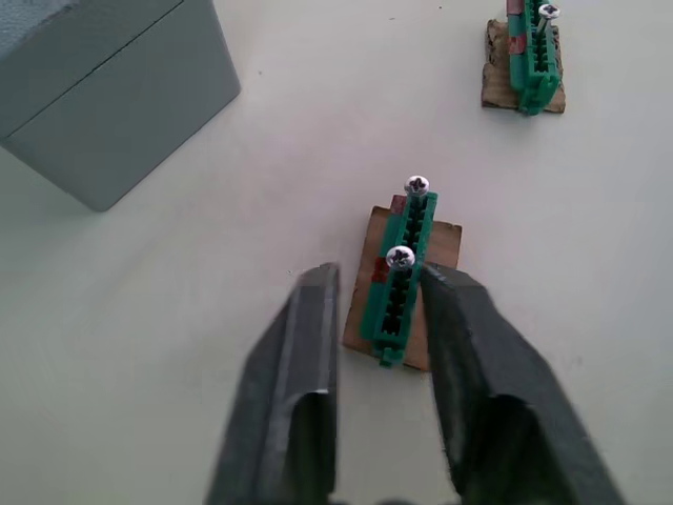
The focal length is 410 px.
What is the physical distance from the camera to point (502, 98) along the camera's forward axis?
141 millimetres

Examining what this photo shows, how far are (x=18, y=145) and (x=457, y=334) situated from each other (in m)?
0.112

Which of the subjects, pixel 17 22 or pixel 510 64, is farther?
pixel 510 64

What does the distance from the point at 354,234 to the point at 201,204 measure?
0.167 ft

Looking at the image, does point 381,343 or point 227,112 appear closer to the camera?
point 381,343

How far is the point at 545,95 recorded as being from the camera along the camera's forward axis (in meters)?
0.132

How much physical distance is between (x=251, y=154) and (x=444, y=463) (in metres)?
0.108

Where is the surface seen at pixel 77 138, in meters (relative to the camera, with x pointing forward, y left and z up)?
(0.113, 0.071, 0.030)

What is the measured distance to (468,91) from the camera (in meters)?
0.146

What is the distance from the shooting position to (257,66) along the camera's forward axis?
0.516 ft

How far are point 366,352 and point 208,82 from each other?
101 millimetres

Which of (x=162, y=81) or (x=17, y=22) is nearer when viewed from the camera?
(x=17, y=22)

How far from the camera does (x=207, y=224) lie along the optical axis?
13.1 cm

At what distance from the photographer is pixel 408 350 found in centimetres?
10.8

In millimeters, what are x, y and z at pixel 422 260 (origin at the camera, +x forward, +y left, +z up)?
(108, -23, -3)

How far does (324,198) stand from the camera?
0.132 meters

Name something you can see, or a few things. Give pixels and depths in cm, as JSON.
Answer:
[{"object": "green screw holder", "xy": [399, 284], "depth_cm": 10.6}]

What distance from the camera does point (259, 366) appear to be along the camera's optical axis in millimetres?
67
